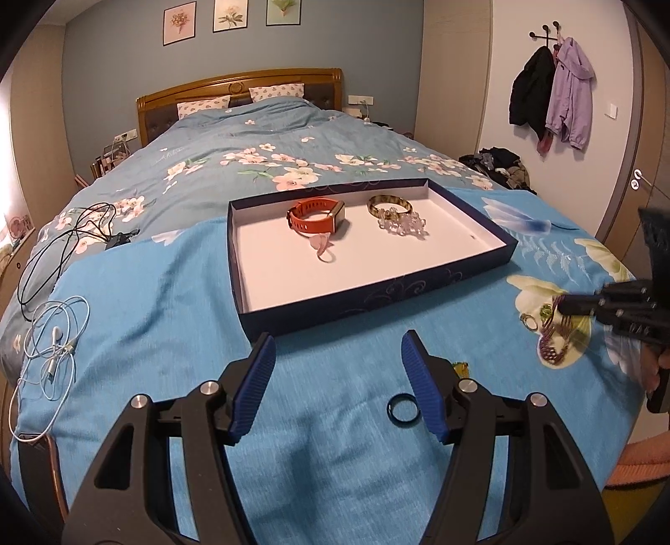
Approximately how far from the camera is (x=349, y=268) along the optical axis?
0.25 meters

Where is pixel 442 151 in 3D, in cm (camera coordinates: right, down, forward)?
(99.7, -113.7, 213.3)

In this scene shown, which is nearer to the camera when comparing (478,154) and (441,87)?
(478,154)

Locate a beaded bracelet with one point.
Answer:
(402, 224)

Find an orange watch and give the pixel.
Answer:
(316, 216)

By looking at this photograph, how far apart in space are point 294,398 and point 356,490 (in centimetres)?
7.1

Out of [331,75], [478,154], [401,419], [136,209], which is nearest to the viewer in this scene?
[401,419]

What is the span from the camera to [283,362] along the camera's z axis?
0.17 metres

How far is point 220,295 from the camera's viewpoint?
0.694ft

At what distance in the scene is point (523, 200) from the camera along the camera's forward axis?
444 millimetres

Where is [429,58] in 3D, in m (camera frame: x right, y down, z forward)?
(0.903, -2.074, 1.772)

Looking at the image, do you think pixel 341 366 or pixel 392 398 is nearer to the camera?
pixel 392 398

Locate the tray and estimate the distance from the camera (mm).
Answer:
(356, 302), 193 mm

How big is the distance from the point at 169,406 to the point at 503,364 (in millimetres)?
217

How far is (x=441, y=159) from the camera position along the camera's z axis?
3.057ft

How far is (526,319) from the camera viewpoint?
200 millimetres

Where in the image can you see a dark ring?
(401, 408)

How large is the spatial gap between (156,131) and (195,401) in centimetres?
239.9

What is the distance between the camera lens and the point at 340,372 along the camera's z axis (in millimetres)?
165

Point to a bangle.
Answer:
[390,204]

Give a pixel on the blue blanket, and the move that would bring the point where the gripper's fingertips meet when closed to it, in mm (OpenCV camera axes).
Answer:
(168,294), offset (-160, -12, 75)

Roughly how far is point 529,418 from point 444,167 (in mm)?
967

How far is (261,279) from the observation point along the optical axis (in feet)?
0.76
